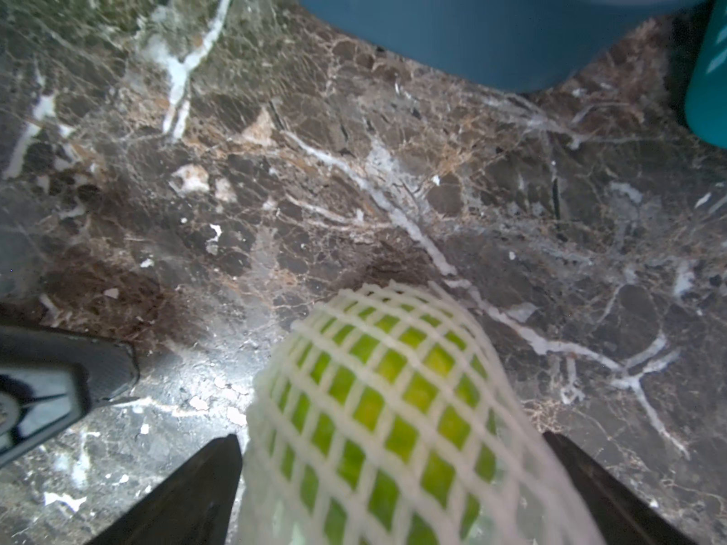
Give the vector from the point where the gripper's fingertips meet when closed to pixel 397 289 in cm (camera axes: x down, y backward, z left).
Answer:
(-4.6, -4.3, -0.9)

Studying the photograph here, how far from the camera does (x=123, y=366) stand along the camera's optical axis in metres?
0.119

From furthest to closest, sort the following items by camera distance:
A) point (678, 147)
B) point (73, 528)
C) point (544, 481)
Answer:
point (73, 528), point (678, 147), point (544, 481)

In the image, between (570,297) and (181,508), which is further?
(570,297)

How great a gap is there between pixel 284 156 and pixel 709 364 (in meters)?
0.214

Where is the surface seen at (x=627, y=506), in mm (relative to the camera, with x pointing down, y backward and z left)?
(46, -60, -56)

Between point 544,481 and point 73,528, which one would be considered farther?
point 73,528

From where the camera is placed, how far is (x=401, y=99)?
133 millimetres

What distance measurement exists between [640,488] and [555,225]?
125 millimetres

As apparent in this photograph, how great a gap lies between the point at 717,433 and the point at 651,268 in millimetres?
82

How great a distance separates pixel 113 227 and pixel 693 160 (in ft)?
0.847

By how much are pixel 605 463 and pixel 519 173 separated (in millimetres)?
133

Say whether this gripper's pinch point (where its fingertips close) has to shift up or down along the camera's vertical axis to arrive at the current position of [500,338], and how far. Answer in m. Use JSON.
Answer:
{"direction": "up", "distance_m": 0.025}

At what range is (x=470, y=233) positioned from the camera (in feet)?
0.440

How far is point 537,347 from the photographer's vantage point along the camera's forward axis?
0.135 metres

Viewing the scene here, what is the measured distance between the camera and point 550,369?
0.135 metres

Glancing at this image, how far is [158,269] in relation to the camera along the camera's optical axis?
0.465 feet

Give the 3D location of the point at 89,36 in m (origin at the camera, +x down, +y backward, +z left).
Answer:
(-0.093, -0.139, 0.114)

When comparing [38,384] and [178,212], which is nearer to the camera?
[38,384]

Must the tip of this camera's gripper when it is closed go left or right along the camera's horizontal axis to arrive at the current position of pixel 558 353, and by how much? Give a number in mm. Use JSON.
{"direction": "right", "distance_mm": 83}

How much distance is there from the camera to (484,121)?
132 millimetres

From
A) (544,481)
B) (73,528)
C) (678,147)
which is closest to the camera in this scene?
(544,481)

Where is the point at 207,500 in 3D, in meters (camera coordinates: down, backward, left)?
(0.056, -0.082, 0.041)

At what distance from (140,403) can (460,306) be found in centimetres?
15.1

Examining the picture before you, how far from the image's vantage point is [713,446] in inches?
5.20

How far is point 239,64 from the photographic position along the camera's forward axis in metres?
0.136

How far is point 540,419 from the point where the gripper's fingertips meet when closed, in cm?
8.8
